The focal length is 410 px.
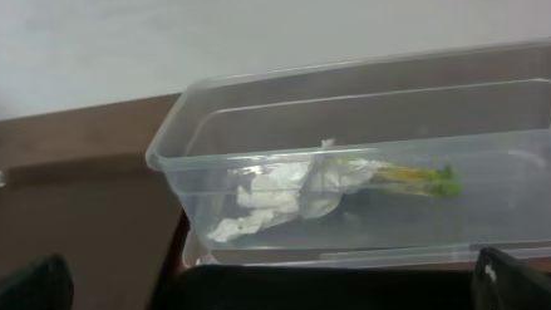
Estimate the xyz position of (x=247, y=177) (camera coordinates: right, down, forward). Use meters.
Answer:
(-0.019, 0.015, 0.284)

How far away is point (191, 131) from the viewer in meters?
0.342

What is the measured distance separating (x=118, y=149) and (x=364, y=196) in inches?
13.94

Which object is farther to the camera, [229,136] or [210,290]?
[229,136]

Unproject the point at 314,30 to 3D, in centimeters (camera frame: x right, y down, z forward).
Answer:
(5.4, -17.5, 56.7)

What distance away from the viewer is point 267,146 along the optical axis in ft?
1.290

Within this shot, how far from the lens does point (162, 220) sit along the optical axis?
0.382 metres

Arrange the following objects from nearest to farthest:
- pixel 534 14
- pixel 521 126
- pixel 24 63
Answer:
pixel 521 126, pixel 534 14, pixel 24 63

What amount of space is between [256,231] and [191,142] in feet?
0.297

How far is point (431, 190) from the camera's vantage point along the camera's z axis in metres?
0.276

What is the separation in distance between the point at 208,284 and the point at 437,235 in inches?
6.47

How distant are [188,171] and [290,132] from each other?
129 millimetres

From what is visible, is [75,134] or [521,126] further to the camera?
[75,134]

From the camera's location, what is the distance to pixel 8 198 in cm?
46.1

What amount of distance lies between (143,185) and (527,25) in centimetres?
53.4

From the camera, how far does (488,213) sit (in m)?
0.282

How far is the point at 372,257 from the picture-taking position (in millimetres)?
302

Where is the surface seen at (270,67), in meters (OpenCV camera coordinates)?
(-0.008, -0.131, 0.601)

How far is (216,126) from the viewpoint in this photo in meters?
0.376

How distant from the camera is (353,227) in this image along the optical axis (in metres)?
0.303

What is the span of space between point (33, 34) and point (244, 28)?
32.4 centimetres

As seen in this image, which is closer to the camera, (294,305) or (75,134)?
(294,305)

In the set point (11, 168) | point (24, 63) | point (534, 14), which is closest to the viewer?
point (11, 168)
